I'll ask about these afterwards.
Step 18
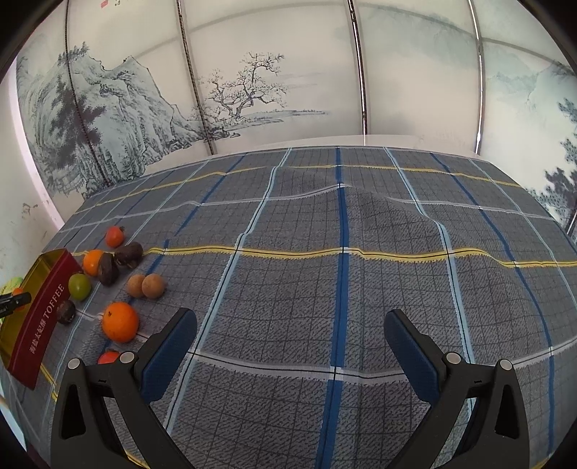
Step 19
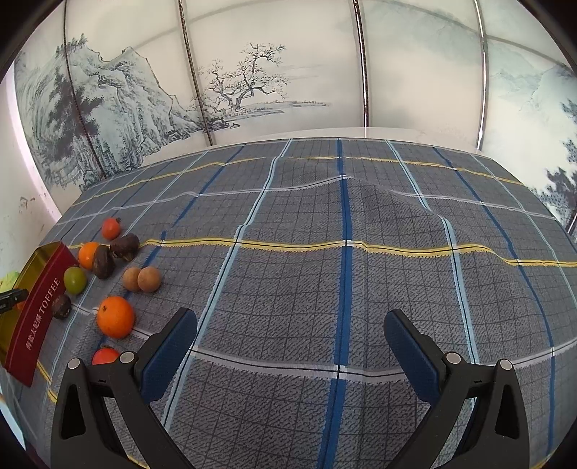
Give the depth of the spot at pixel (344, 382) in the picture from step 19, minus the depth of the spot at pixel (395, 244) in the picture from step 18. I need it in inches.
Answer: -3.2 inches
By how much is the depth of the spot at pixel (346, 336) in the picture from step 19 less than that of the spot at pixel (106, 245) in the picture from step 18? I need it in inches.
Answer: 6.1 inches
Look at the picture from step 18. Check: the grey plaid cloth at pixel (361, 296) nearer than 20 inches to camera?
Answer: Yes
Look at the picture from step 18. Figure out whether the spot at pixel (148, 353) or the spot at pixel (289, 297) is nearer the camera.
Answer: The spot at pixel (148, 353)
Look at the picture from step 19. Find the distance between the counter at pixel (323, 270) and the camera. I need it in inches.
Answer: 6.9 inches
